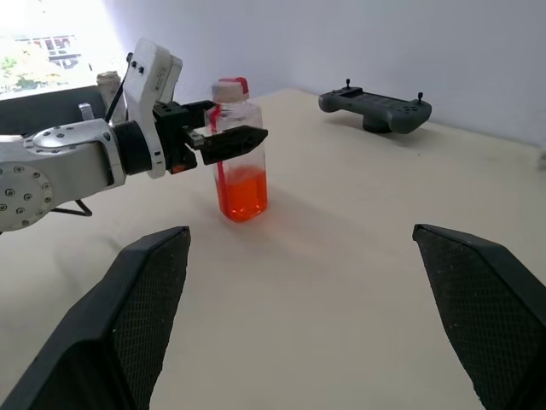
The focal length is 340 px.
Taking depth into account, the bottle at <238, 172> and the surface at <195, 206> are 9.4 centimetres apart.
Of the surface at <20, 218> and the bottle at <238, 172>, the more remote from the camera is the bottle at <238, 172>.
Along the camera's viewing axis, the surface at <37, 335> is 26.6 centimetres out.
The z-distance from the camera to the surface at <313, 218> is 38.4 centimetres.
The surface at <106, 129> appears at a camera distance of 29.4 centimetres.
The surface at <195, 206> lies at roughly 41.7 centimetres from the camera.
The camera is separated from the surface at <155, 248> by 7.8 centimetres.
